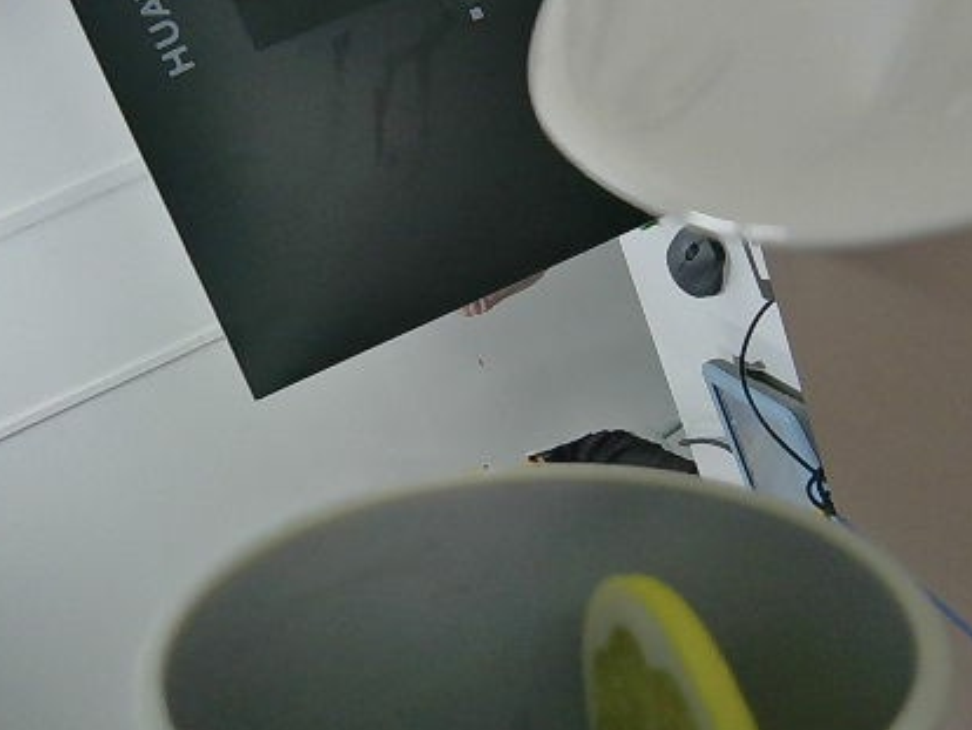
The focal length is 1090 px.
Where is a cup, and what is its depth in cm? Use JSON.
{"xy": [367, 724], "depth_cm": 14.7}
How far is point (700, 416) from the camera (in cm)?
146.0
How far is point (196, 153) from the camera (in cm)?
71.6
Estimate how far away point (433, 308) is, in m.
0.734
